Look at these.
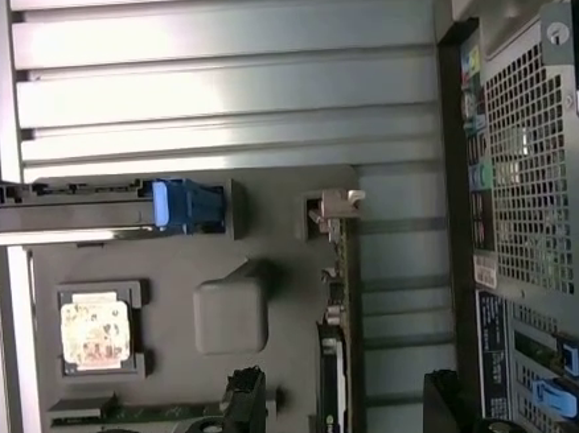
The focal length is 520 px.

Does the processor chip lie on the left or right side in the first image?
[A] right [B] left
[B] left

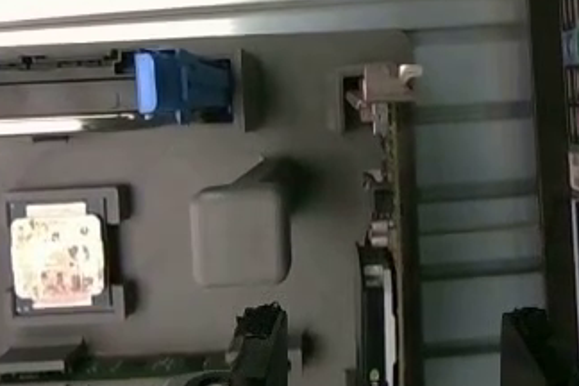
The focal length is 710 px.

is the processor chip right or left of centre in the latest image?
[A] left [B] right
[A] left

